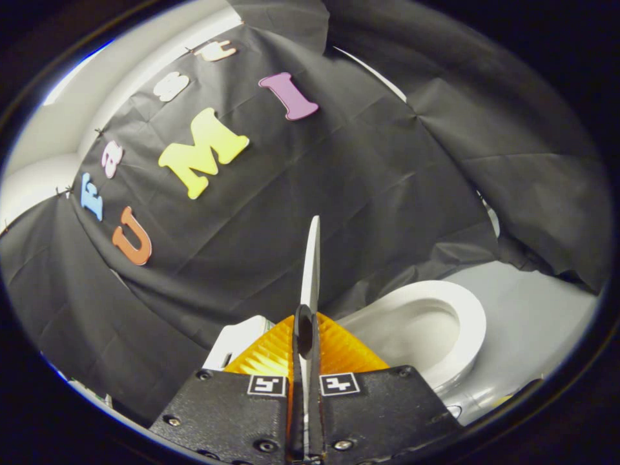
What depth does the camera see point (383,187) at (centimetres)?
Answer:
94.6 centimetres
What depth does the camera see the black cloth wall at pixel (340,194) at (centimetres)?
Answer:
95.4 centimetres
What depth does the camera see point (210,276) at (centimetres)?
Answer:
102.8 centimetres
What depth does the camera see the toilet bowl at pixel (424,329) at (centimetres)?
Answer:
43.2 centimetres
